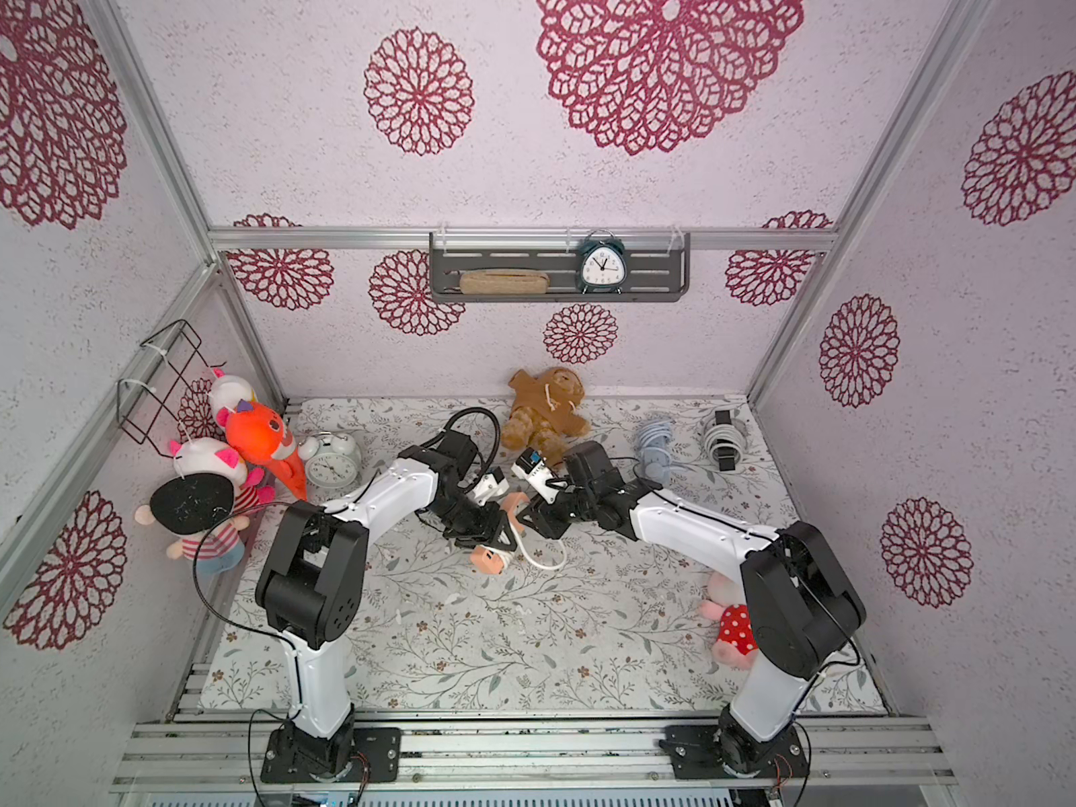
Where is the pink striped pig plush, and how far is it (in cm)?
(220, 458), 85.5 cm
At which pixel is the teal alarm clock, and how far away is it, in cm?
(601, 266), 91.5 cm
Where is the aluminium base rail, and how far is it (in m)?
(212, 754), 0.772 m
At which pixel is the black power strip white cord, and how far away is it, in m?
(725, 441), 1.062 m
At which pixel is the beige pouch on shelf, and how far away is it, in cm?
(472, 282), 90.2 cm
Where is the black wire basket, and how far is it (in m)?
(152, 403), 0.769 m
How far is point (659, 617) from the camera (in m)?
0.90
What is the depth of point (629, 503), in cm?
66.1
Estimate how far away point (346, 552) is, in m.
0.50
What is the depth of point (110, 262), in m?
0.73
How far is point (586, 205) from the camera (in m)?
0.92
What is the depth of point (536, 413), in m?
1.09
